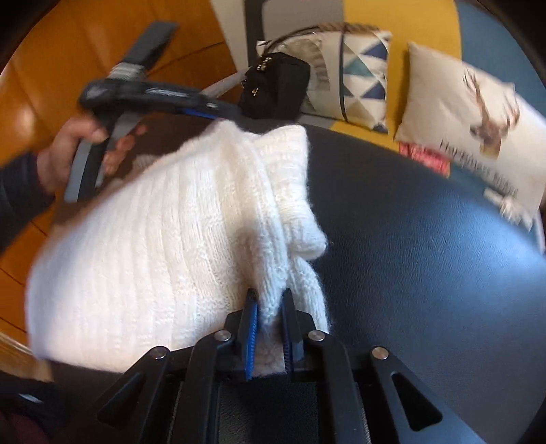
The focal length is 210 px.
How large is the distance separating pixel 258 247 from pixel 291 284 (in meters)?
0.028

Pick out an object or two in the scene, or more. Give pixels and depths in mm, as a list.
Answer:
- cream knitted sweater [171,222]: 155 mm
- black leather seat [427,256]: 112 mm

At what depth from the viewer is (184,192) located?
16.6 cm

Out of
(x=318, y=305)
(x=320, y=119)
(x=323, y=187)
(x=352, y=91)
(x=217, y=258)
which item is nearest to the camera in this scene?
(x=318, y=305)

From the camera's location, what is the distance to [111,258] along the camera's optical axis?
0.506 ft

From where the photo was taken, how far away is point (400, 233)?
0.414 feet

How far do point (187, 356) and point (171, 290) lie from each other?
0.074 metres

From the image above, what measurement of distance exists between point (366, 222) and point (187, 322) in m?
0.139

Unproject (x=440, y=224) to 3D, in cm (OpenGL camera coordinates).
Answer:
(13.0, 1.2, -12.0)

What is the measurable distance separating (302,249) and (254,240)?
0.029 m

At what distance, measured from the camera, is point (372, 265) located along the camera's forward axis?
0.121 metres

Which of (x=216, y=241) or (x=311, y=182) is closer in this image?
(x=216, y=241)

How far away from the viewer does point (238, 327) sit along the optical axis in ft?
0.277

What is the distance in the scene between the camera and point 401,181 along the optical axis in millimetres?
150

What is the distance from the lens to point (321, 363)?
6.1 cm

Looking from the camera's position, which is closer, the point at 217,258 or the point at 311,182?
the point at 217,258

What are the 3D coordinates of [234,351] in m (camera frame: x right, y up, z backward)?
(-0.013, -0.042, -0.072)

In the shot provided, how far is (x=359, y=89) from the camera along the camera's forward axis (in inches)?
16.90
